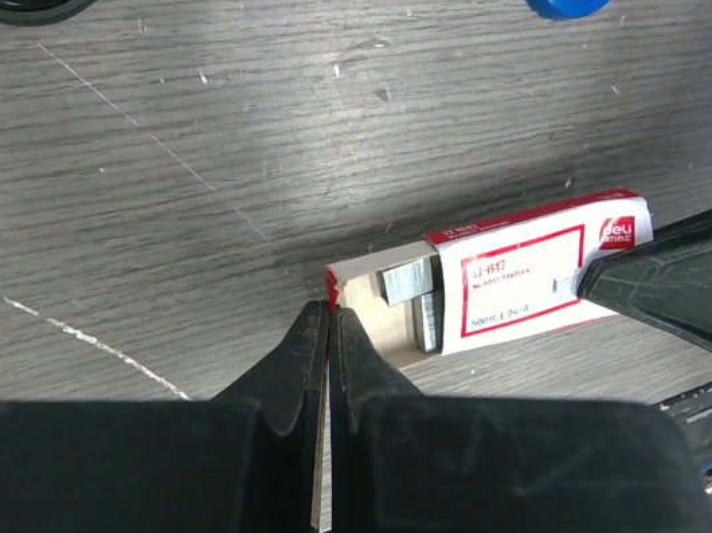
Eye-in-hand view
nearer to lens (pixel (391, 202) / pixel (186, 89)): pixel (186, 89)
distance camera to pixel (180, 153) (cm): 13
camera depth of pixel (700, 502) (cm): 3
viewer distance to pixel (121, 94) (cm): 12
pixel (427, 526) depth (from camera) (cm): 3
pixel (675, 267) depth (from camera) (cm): 15
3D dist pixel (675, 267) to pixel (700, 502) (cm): 14
